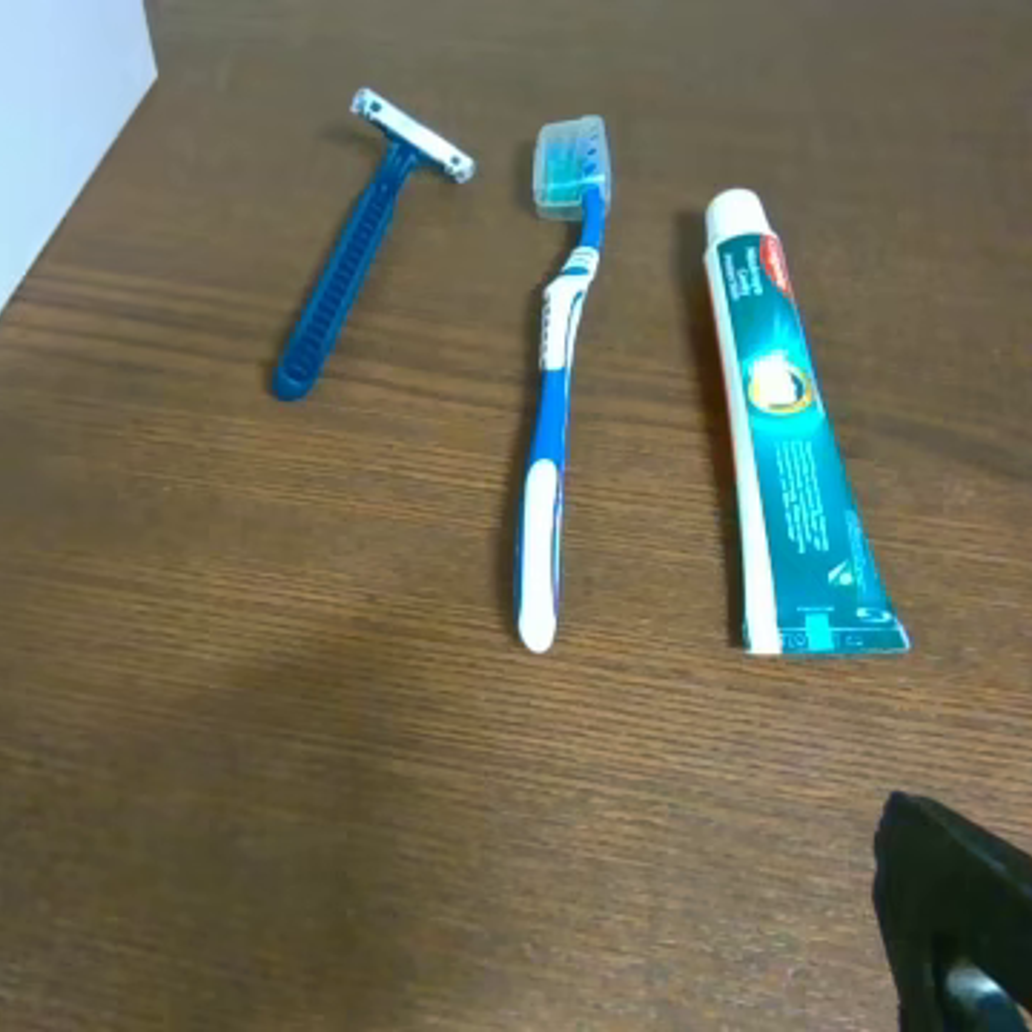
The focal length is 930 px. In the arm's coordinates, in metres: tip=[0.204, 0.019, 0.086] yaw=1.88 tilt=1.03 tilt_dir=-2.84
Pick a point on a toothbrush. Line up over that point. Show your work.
Toothbrush: pixel (574, 141)
Going straight down, the gripper lands at: (378, 990)
Offset right in the image: about 0.061 m
Offset up in the image: about 0.244 m
Image right, in the arm's axes = (cos(yaw), sin(yaw)) = (cos(1.88), sin(1.88)) = (-0.304, 0.953)
Image up, in the arm's axes = (-sin(yaw), cos(yaw)) = (-0.953, -0.304)
Move = offset right * image right + offset up * image up = 0.061 * (-0.304, 0.953) + 0.244 * (-0.953, -0.304) = (-0.251, -0.016) m
Target = tip + move = (0.204, 0.019) + (-0.251, -0.016) = (-0.047, 0.003) m
Length of the move = sqrt((-0.251)^2 + (-0.016)^2) = 0.252 m
Already lined up (within 0.02 m)? 0.252 >= 0.02, so no
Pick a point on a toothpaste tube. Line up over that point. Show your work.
Toothpaste tube: pixel (815, 600)
Going straight down, the gripper lands at: (378, 990)
Offset right in the image: about 0.098 m
Offset up in the image: about 0.078 m
Image right, in the arm's axes = (cos(yaw), sin(yaw)) = (cos(1.88), sin(1.88)) = (-0.304, 0.953)
Image up, in the arm's axes = (-sin(yaw), cos(yaw)) = (-0.953, -0.304)
Move = offset right * image right + offset up * image up = 0.098 * (-0.304, 0.953) + 0.078 * (-0.953, -0.304) = (-0.104, 0.070) m
Target = tip + move = (0.204, 0.019) + (-0.104, 0.070) = (0.100, 0.089) m
Length of the move = sqrt((-0.104)^2 + 0.070^2) = 0.125 m
Already lined up (within 0.02 m)? 0.125 >= 0.02, so no
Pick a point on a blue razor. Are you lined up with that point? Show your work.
Blue razor: pixel (414, 144)
Going straight down, the gripper lands at: (378, 990)
Offset right in the image: about 0.009 m
Offset up in the image: about 0.241 m
Image right, in the arm's axes = (cos(yaw), sin(yaw)) = (cos(1.88), sin(1.88)) = (-0.304, 0.953)
Image up, in the arm's axes = (-sin(yaw), cos(yaw)) = (-0.953, -0.304)
Move = offset right * image right + offset up * image up = 0.009 * (-0.304, 0.953) + 0.241 * (-0.953, -0.304) = (-0.232, -0.065) m
Target = tip + move = (0.204, 0.019) + (-0.232, -0.065) = (-0.028, -0.046) m
Length of the move = sqrt((-0.232)^2 + (-0.065)^2) = 0.241 m
Lined up (within 0.02 m)? 0.241 >= 0.02, so no
